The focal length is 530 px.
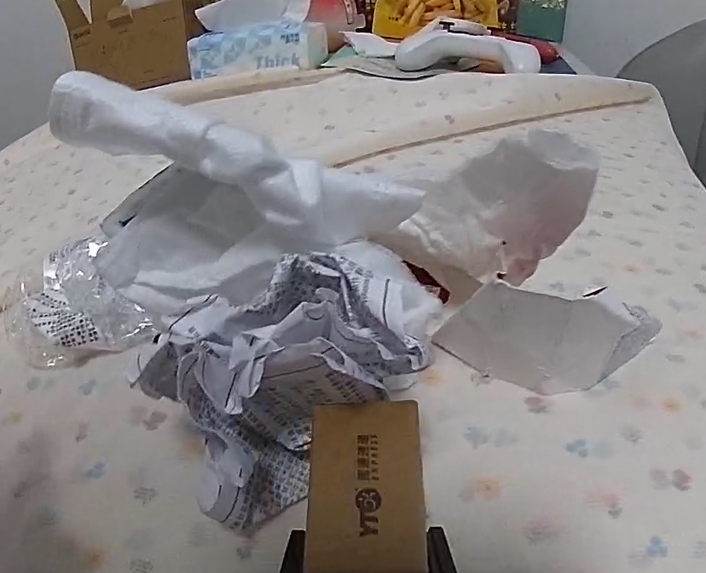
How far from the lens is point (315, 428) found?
0.385 ft

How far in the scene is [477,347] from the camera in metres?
0.171

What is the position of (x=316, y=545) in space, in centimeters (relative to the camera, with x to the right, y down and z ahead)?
(-0.8, 5.2, 9.6)

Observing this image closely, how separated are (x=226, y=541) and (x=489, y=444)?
0.277 ft

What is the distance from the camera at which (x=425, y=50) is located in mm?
526

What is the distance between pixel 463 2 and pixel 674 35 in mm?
308

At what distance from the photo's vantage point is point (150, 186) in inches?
5.85

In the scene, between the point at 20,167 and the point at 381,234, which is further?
the point at 20,167

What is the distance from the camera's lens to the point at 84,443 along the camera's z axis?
162 mm

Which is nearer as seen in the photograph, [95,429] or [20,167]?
[95,429]

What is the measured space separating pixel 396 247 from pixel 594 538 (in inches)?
4.17

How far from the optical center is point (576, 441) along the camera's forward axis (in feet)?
0.496

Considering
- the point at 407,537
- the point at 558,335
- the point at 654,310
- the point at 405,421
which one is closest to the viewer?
the point at 407,537

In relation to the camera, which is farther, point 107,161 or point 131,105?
point 107,161

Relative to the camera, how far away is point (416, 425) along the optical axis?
0.118m

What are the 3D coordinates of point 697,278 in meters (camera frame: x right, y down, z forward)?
(0.172, -0.013, 0.224)

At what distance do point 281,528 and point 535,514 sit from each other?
7.3 centimetres

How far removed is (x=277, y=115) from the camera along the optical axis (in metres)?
0.415

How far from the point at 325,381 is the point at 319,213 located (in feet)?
0.139

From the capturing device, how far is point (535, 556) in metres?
0.121

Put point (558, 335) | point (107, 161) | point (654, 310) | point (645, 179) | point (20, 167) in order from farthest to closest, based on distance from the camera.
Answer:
1. point (20, 167)
2. point (107, 161)
3. point (645, 179)
4. point (654, 310)
5. point (558, 335)

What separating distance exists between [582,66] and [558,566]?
2.345 ft

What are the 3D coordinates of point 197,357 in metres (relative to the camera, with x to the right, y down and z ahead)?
(-0.038, 0.016, 0.124)
